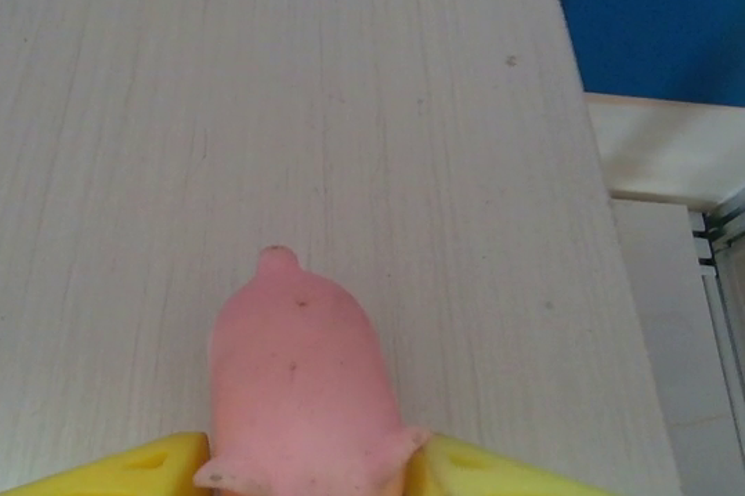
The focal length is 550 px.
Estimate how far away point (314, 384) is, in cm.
7.4
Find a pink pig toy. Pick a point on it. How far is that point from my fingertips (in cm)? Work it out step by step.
Where the fingertips would meet: at (307, 457), depth ~ 9.4 cm
Pink pig toy: at (313, 444), depth ~ 6.9 cm
Forward = object depth - fingertip depth = 6.9 - 9.4 = -2.5 cm
Right of the fingertips ~ 0.0 cm
Down from the fingertips ~ -1.1 cm
Straight-line distance = sqrt(forward**2 + right**2 + down**2) = sqrt((-2.5)**2 + 0.0**2 + (-1.1)**2) = 2.7 cm
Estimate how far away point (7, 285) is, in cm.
11.0
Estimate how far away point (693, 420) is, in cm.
44.5
